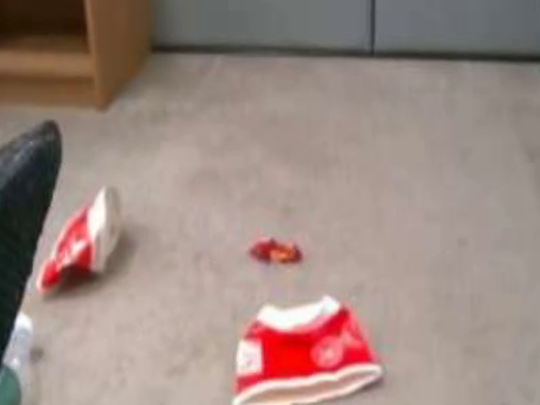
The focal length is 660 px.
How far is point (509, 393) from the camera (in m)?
0.737
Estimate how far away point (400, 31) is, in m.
1.630
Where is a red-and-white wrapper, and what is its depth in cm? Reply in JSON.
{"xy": [83, 238], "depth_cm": 90.4}
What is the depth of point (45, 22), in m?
1.672
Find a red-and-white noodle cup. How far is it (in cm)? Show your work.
Pixel: (305, 349)
Edges: (235, 364), (369, 343)
Apparent span = sqrt((369 - 235)^2 + (364 - 343)^2) = 136 px
True span: about 15.6 cm
Distance = focal length * true span / apparent span = 660 * 15.6 / 136 = 75.7 cm
